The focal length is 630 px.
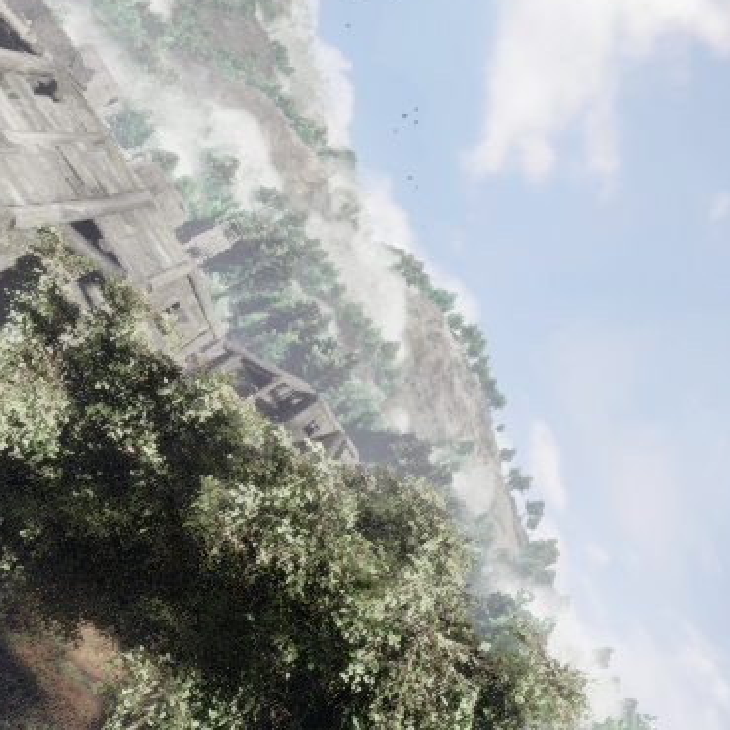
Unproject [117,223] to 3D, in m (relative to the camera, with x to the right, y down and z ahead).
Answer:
(-6.98, -4.10, 19.00)

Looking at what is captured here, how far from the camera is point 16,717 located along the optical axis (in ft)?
43.6

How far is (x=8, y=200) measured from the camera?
15695 millimetres

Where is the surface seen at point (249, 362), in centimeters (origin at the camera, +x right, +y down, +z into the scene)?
(-785, -30, 4586)

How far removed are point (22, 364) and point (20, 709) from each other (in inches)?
330

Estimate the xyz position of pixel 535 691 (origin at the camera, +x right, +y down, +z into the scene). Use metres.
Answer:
(2.23, 4.17, 7.99)

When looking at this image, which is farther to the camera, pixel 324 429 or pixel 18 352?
pixel 324 429

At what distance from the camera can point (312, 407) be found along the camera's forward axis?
40.2 meters

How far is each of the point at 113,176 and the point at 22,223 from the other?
518 centimetres

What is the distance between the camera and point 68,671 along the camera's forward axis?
1656 cm

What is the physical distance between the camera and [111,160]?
20.2 metres

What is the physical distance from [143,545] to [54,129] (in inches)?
521

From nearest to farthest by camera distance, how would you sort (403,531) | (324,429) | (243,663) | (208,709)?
(208,709)
(243,663)
(403,531)
(324,429)

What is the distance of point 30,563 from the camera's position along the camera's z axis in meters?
9.65

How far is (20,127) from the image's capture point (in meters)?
17.3

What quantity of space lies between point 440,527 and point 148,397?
518 centimetres

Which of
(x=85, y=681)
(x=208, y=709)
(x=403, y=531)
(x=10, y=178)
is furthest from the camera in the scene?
(x=85, y=681)

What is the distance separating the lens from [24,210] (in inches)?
609

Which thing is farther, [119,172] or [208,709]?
[119,172]

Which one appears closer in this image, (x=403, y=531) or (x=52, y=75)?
(x=403, y=531)

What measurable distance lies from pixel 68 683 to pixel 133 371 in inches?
405

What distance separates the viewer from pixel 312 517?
10.2m

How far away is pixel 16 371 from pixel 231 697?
5.23 metres
